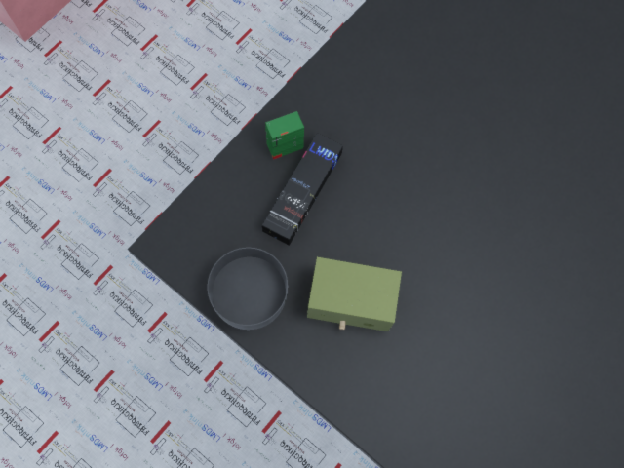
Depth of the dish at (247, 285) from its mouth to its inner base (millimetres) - 40 mm
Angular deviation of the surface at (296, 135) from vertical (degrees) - 1°
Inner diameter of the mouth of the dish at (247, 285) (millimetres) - 113 mm
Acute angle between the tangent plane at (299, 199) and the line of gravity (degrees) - 90°
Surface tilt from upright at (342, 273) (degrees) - 90°
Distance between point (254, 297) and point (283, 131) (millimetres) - 251 mm
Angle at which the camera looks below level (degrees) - 72°
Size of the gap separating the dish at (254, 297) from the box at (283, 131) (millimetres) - 161 mm
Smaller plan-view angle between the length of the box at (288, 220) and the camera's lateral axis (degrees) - 62°
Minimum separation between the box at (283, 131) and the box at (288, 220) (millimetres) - 11 mm
